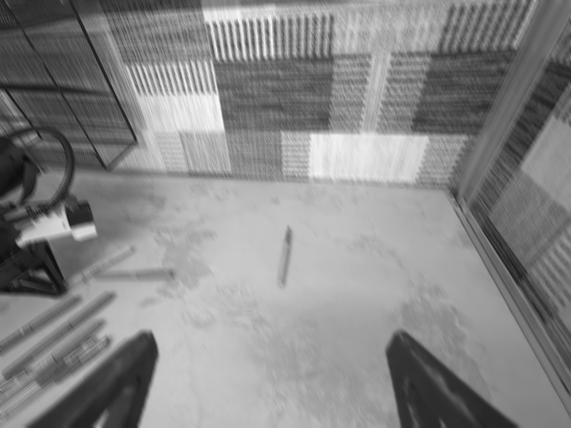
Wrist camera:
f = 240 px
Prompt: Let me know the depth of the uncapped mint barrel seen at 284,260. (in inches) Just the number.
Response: 16.6

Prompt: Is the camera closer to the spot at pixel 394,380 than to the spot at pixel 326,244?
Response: Yep.

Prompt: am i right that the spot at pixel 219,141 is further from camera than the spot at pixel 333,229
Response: Yep.

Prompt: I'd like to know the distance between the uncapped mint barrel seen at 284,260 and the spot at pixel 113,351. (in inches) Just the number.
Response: 10.7

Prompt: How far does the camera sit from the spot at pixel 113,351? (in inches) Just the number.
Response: 12.4

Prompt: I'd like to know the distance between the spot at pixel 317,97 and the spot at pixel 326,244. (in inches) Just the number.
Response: 11.5

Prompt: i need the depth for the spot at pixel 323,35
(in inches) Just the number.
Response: 17.8

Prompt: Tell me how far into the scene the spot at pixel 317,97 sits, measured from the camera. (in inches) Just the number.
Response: 20.4

